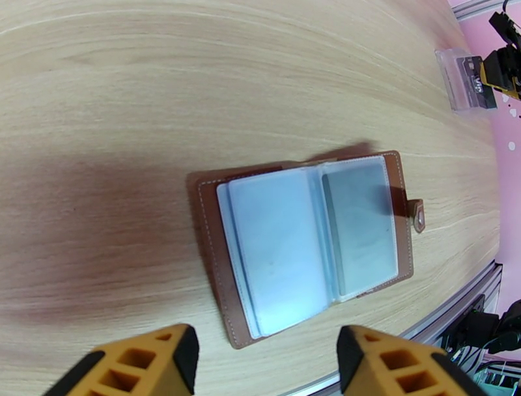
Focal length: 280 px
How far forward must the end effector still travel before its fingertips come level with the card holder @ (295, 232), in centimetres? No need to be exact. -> ~8cm
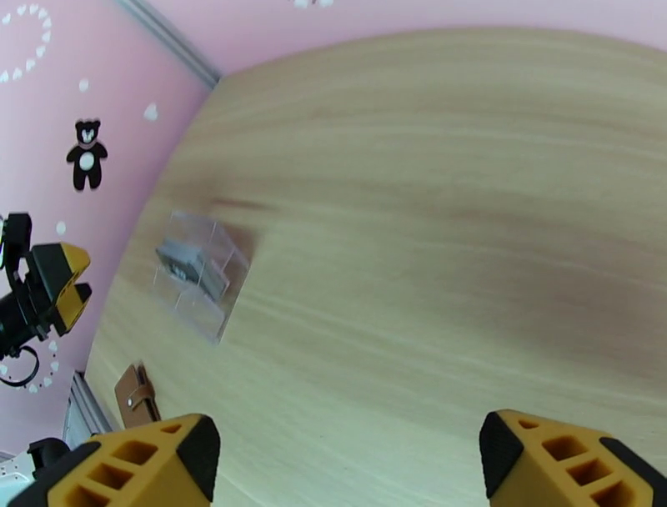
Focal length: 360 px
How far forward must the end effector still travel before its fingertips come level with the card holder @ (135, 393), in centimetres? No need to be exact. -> ~19cm
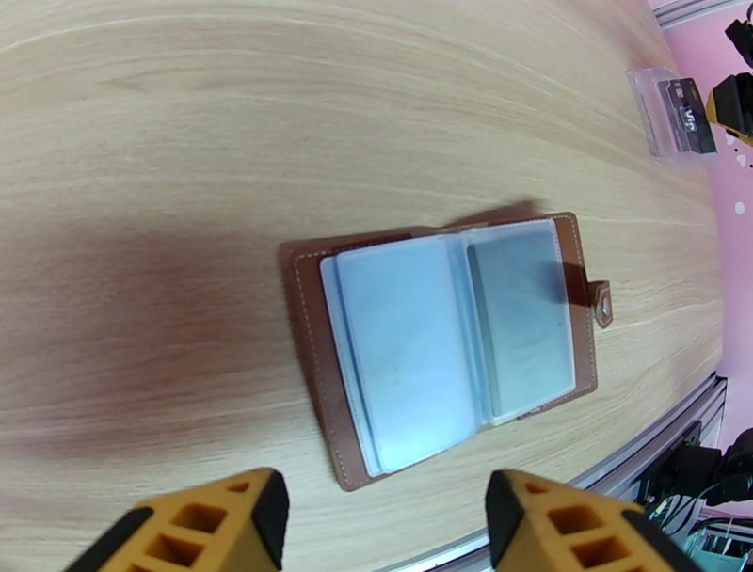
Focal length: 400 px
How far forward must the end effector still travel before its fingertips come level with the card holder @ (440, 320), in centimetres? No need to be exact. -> ~9cm
